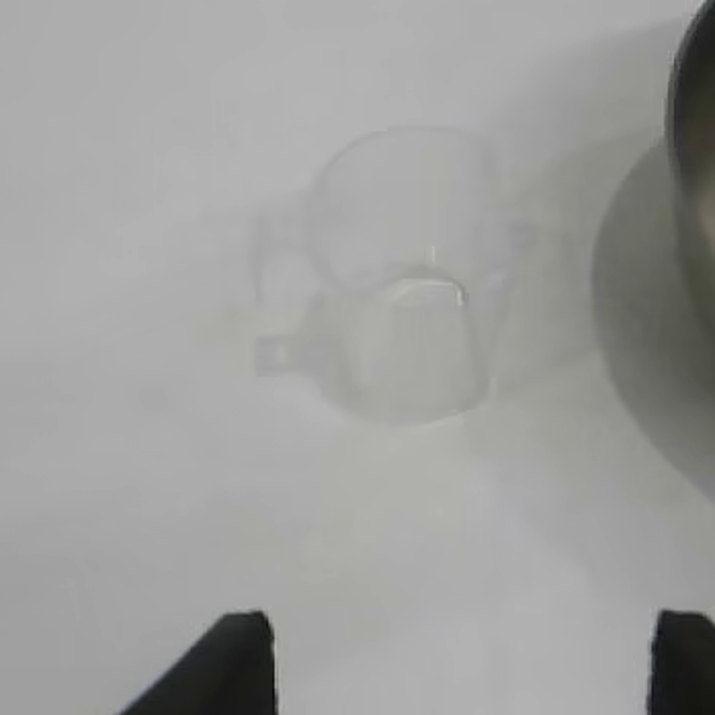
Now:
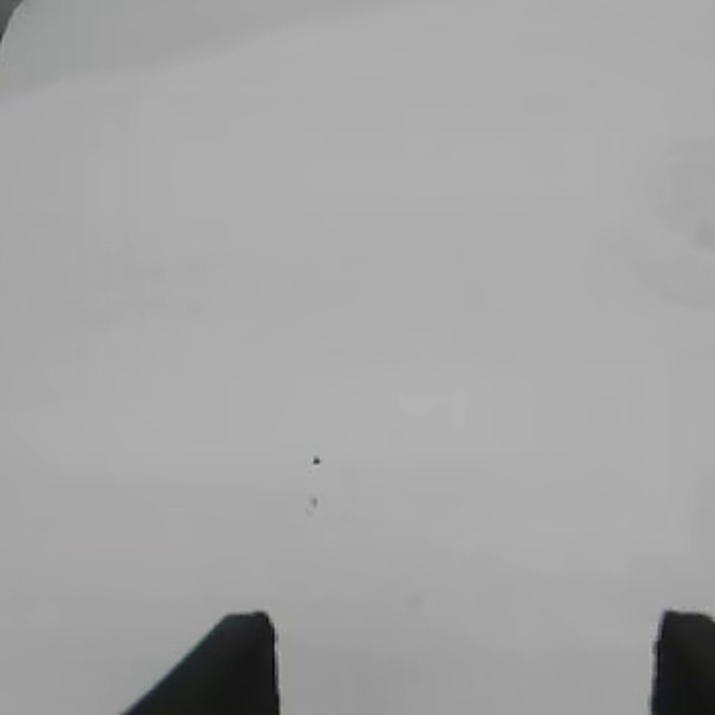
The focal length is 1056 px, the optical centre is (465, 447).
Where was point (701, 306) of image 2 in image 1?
[281, 466]
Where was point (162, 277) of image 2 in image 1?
out of view
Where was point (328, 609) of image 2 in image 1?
out of view
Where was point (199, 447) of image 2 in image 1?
out of view
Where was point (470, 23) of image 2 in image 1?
out of view
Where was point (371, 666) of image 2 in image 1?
out of view
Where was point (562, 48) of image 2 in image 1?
[19, 104]
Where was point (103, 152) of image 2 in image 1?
out of view
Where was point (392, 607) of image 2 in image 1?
out of view
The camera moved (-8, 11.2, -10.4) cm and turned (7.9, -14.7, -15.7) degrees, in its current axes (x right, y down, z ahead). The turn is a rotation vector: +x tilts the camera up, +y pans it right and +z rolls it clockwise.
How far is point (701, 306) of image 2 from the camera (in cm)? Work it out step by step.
Same point in image 1: (281, 466)
Lens distortion: small
Without the rotation = (281, 466) rotated by (-7.9, 14.7, 15.7) degrees = (532, 597)
Disparity in y = 597 - 306 = 291 px
Pixels from centre = 597 - 447 = 150 px
Depth = (focal length * move down - pixels from centre * move ahead) / disparity = (1056 * 11.2 - 150 * (-10.4)) / 291 = (11827.2 - (-1560)) / 291 = 13387.2 / 291 = 46.0 cm
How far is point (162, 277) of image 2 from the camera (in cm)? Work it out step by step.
Same point in image 1: out of view, so can't triangulate
Depth: about 48.4 cm
